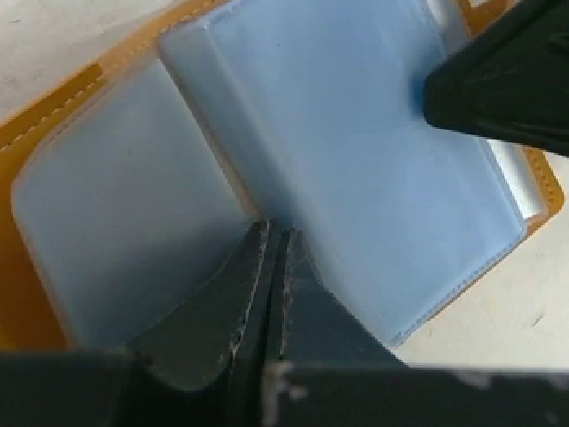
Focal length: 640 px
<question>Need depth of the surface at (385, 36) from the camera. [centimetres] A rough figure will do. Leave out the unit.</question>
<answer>16</answer>
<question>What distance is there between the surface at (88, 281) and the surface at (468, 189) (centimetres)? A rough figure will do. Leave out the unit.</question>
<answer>10</answer>
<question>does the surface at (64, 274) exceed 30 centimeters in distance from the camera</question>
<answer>no</answer>
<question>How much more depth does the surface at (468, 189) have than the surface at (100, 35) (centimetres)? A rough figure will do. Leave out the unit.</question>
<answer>4</answer>
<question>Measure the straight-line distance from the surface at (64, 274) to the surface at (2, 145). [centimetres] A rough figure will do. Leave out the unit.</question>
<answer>3</answer>
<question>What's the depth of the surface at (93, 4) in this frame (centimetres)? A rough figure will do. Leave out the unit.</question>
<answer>13</answer>
